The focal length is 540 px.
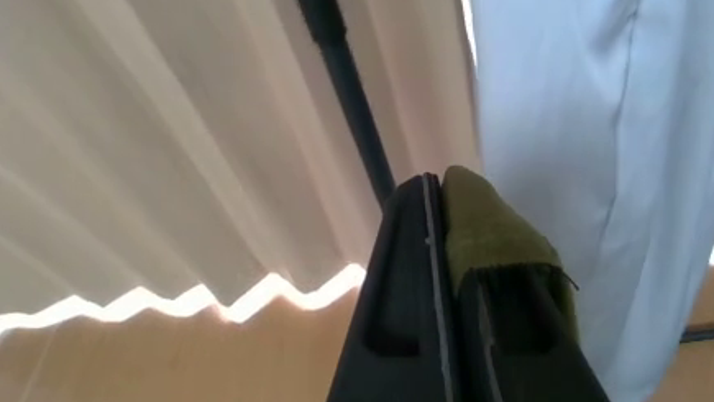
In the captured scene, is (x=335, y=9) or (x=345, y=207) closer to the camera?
(x=335, y=9)

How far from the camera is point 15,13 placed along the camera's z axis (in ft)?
2.015

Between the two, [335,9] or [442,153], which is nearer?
[335,9]

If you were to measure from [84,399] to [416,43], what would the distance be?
101.3cm

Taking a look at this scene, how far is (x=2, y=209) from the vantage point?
872 millimetres

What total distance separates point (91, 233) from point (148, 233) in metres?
0.094

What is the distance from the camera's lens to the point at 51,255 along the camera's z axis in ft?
3.145

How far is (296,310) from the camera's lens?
42.29 inches

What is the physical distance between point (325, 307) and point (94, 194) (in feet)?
1.542

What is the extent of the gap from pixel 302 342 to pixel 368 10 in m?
0.677

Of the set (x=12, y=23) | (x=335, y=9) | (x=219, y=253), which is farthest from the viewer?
(x=219, y=253)

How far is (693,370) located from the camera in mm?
800

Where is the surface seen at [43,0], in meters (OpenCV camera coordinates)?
(-0.330, -0.211, 0.593)

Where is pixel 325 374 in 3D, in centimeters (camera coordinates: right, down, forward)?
(-5.6, 32.2, 98.7)

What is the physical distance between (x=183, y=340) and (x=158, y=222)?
1.233 feet

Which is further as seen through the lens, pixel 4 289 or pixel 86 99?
pixel 4 289

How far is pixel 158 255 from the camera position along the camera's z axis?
93.6 centimetres

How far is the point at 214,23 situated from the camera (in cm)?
60.3

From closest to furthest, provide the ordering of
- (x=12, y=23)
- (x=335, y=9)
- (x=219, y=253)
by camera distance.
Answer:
(x=335, y=9) < (x=12, y=23) < (x=219, y=253)

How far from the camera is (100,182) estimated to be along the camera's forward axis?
812 mm

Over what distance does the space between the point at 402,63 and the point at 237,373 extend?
71.4cm

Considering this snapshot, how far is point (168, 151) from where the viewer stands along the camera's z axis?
29.32 inches

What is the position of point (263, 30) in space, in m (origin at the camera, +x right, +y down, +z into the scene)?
(-0.102, -0.190, 0.607)
